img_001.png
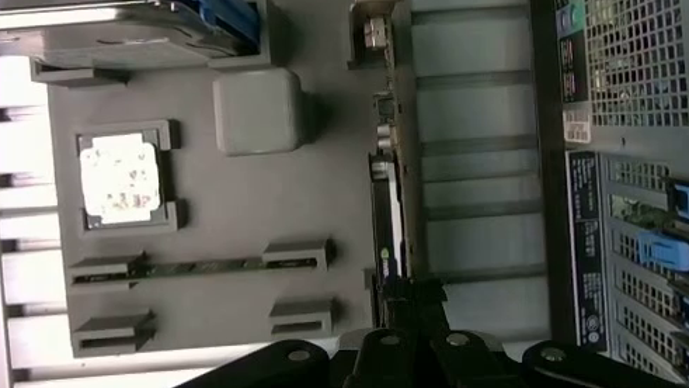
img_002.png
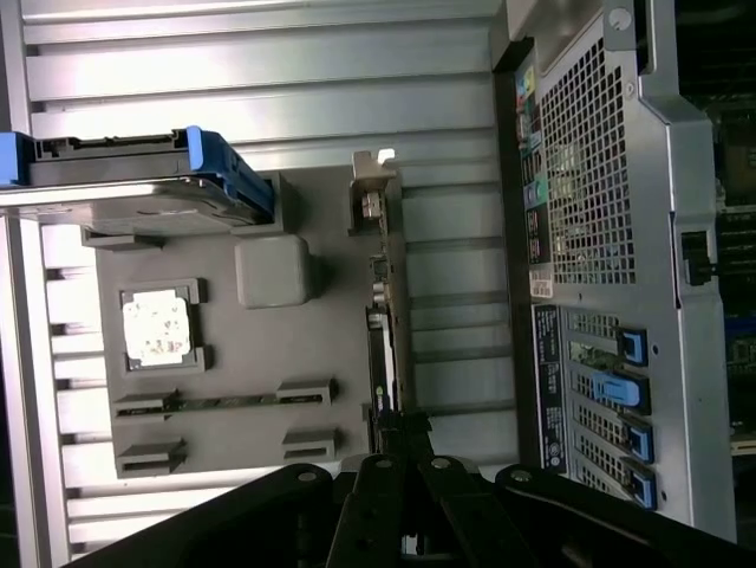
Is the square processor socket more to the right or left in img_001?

left

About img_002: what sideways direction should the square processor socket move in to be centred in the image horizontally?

right

